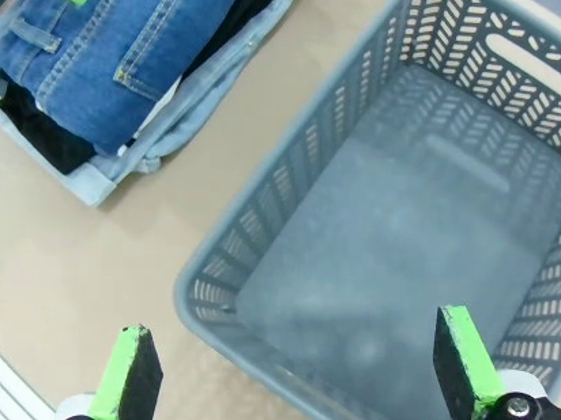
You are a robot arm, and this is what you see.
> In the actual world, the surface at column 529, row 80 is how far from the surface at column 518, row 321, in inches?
about 7.7 in
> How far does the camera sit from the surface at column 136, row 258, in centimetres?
about 41.0 cm
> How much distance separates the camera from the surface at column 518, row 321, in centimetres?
about 36.0 cm
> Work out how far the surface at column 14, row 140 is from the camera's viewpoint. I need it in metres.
about 0.448 m
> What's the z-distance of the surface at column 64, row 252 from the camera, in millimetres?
about 415 mm
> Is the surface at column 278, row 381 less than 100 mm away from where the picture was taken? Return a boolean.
false
